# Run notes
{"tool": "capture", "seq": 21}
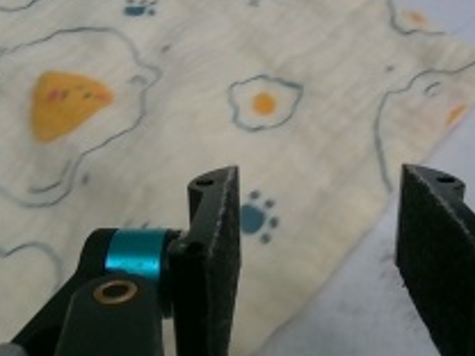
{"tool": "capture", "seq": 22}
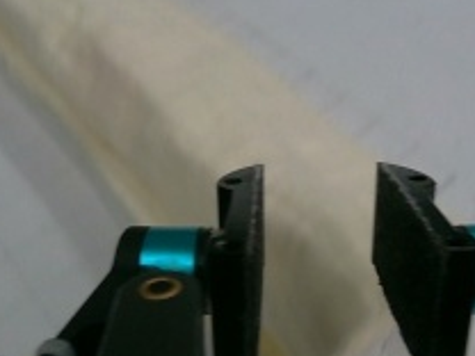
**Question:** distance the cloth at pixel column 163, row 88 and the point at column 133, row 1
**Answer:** About 6.8 cm, straight-line.

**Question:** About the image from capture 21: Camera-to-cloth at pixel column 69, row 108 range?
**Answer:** It's roughly 19.4 cm from the lens.

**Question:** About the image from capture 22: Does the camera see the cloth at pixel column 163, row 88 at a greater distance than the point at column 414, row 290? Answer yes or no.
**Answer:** yes

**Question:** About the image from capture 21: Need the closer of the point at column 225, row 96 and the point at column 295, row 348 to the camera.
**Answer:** The point at column 295, row 348, by the look of it.

